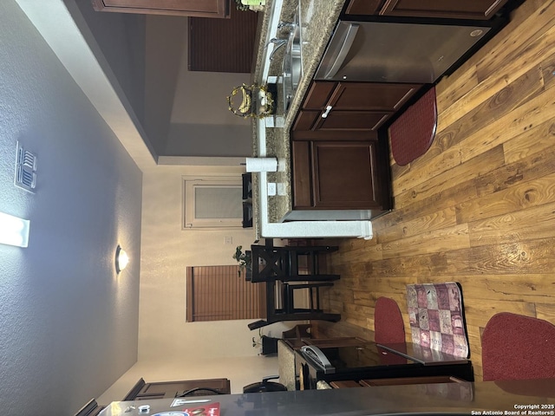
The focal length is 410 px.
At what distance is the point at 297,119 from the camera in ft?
8.47

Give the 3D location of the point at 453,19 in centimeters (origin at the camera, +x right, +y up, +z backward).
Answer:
(74, 79, -174)

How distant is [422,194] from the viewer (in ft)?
8.35

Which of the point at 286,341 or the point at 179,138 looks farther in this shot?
the point at 179,138

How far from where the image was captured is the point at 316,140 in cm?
287

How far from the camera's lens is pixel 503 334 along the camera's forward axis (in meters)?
1.80

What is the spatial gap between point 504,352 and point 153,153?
401 cm

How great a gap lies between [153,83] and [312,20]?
331 cm

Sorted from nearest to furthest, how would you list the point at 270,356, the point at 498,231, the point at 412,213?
the point at 498,231, the point at 412,213, the point at 270,356

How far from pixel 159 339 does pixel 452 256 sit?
3.79m

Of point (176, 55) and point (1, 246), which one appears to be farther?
point (176, 55)

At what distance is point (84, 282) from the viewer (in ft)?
9.87

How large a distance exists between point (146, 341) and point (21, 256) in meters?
3.10

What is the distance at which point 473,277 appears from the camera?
204cm

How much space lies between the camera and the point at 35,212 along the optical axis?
2250mm

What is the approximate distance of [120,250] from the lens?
4.06 meters

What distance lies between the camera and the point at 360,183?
2.95m

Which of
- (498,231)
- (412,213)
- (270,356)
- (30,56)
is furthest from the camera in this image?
(270,356)

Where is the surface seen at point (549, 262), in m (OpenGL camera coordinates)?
(1.05, -0.21, -1.59)

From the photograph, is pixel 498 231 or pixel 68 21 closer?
pixel 498 231

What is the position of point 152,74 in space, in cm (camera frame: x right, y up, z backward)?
(-143, 153, -472)

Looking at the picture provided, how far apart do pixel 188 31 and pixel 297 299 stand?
354cm

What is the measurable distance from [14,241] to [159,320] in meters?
3.22
